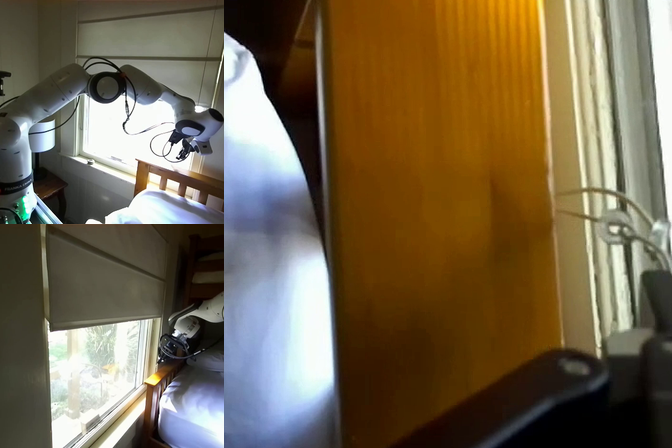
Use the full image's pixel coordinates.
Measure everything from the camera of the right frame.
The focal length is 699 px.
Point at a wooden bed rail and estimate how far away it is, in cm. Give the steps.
Position in the image: (443, 172)
Endpoints: (327, 177), (546, 165)
Size in pixels = √((546 - 327)² + (177 - 165)²) = 219 px
Actual size ≈ 6.1 cm
Distance from the camera = focal length × actual size / size in pixels = 699 × 6.1 / 219 = 19.5 cm
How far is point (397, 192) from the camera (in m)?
0.184
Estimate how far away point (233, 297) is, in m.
0.274
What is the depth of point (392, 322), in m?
0.182
